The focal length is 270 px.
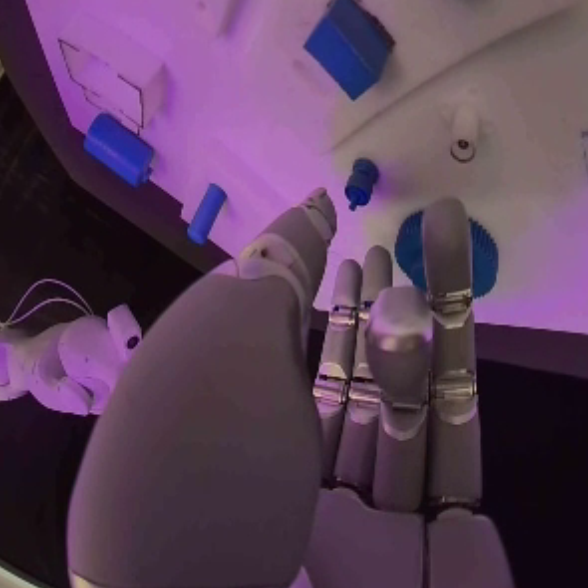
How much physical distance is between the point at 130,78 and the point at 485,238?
0.198 metres

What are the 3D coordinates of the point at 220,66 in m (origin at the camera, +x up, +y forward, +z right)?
(0.092, 0.117, -0.035)

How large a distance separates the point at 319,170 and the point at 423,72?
0.079m

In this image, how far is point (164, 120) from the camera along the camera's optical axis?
0.565 ft

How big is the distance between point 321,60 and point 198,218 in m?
0.140

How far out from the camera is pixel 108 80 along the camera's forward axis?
123 millimetres

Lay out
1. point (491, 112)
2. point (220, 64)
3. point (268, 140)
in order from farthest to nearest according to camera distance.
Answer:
point (268, 140), point (220, 64), point (491, 112)

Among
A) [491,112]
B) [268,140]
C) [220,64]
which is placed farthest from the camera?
[268,140]

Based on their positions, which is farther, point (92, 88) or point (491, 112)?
point (92, 88)

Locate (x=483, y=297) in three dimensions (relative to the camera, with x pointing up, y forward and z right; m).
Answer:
(0.001, 0.160, 0.129)

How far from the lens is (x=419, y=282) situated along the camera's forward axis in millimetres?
155

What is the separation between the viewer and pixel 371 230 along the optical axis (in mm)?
167

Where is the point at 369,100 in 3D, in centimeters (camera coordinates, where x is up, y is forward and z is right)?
(5.8, 9.1, 2.9)

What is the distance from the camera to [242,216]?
218 millimetres

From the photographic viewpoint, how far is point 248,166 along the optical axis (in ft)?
0.577

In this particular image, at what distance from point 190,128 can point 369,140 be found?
0.408 feet

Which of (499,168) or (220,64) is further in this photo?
(220,64)

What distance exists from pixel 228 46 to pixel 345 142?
66 mm

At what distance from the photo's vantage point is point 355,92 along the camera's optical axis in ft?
0.242

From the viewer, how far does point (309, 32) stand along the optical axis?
0.085 meters

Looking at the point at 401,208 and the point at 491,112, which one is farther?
the point at 401,208

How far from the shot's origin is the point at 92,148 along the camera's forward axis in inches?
7.23

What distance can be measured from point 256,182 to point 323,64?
0.115 m
